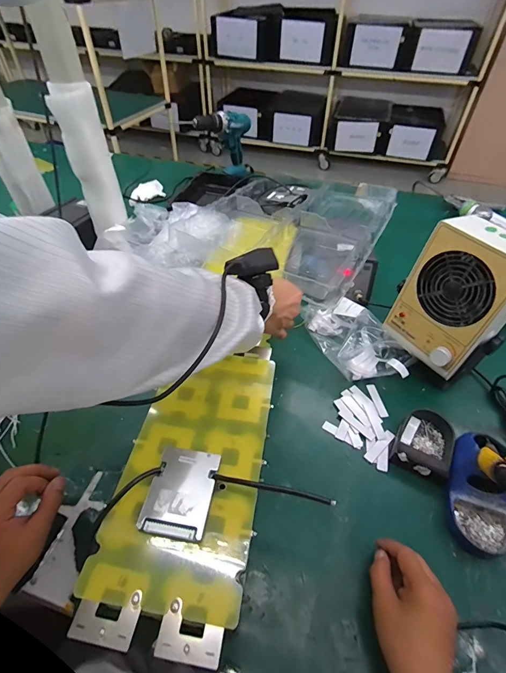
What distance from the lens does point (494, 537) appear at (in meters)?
0.434

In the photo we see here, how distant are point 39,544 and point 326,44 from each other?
281.8cm

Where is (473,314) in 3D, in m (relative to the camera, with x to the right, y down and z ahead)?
(0.320, -0.033, 0.500)

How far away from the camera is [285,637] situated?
1.243 feet

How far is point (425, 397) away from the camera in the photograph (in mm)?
582

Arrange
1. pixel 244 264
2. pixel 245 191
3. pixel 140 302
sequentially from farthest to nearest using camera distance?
pixel 245 191 > pixel 244 264 > pixel 140 302

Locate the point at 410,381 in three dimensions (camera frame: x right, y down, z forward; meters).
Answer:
(0.280, 0.079, 0.612)

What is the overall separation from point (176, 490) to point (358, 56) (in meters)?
2.737

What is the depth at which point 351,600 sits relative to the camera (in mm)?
404

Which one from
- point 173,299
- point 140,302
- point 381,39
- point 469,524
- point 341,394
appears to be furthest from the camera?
point 381,39

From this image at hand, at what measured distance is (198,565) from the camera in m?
0.303

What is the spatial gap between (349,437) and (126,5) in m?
2.161

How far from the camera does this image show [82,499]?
1.540ft

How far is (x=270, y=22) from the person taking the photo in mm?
2136

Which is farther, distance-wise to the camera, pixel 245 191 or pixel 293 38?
pixel 293 38

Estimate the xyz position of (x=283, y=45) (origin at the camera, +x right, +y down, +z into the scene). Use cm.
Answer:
(19.6, -186.9, 219.9)

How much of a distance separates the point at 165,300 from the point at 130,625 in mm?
260

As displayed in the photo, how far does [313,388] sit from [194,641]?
1.288 feet

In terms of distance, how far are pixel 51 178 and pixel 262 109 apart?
1.848 metres

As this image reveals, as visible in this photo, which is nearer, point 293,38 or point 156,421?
point 156,421

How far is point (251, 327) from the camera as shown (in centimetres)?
36.7

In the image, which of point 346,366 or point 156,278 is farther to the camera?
point 346,366

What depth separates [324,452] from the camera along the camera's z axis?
52.9 cm
